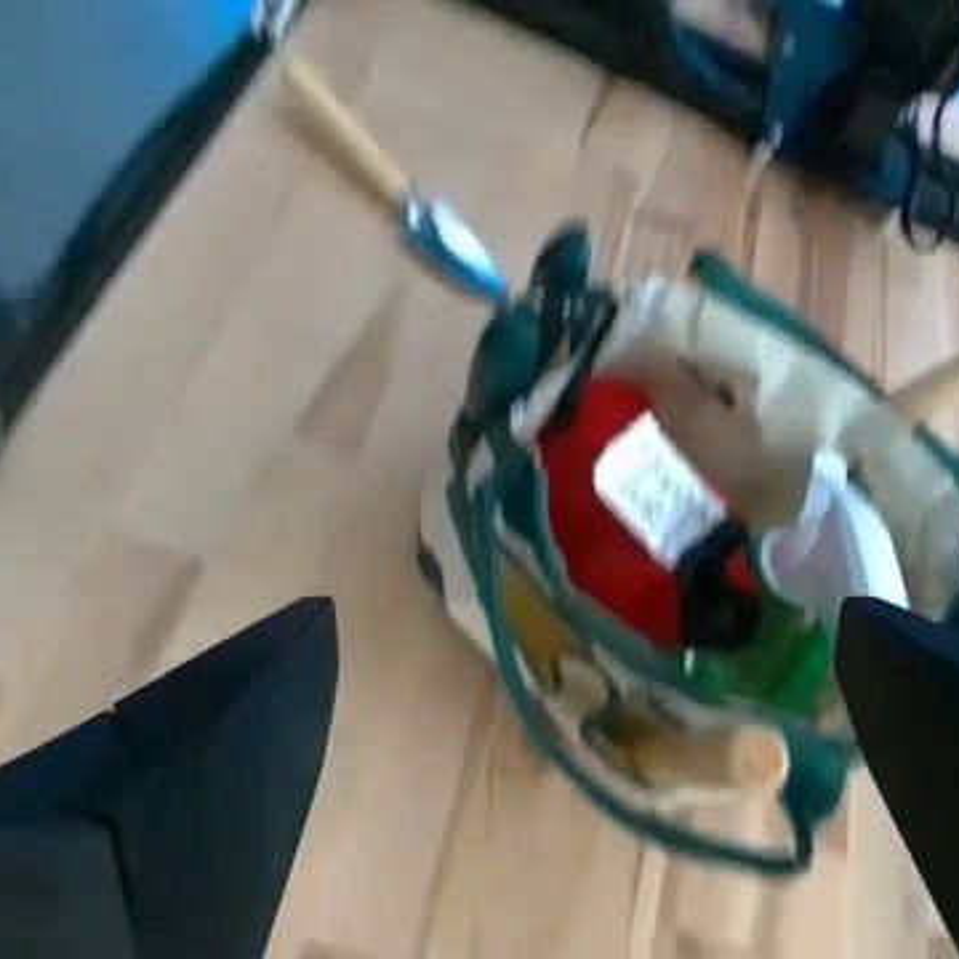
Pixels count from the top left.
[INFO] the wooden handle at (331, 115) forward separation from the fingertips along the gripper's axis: 16.3 inches
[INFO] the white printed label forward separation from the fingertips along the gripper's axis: 5.5 inches
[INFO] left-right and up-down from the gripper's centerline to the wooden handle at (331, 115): Left: 4.6 inches; up: 3.1 inches
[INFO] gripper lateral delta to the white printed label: Right: 1.1 inches
